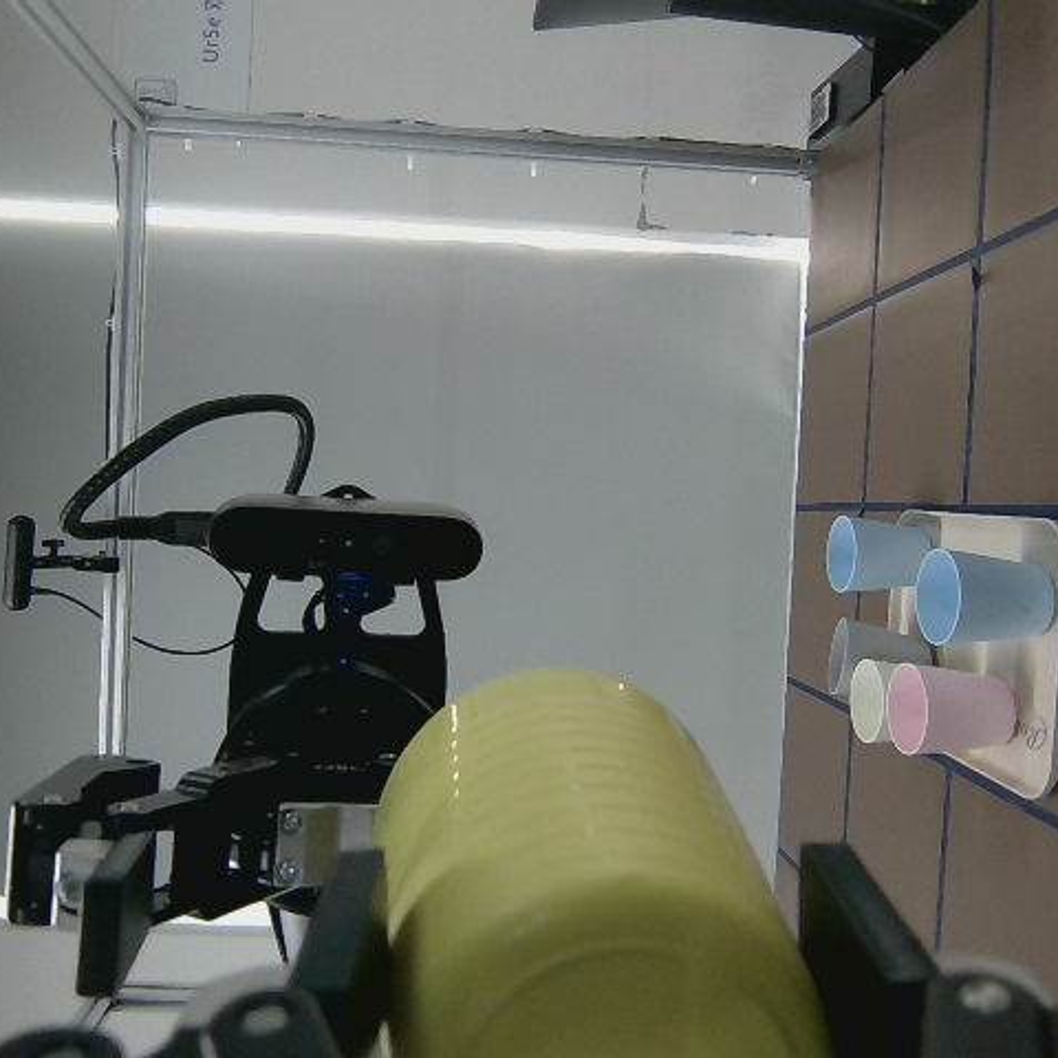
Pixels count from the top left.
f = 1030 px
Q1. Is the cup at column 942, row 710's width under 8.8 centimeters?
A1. yep

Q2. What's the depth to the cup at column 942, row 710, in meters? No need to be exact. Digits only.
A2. 0.83

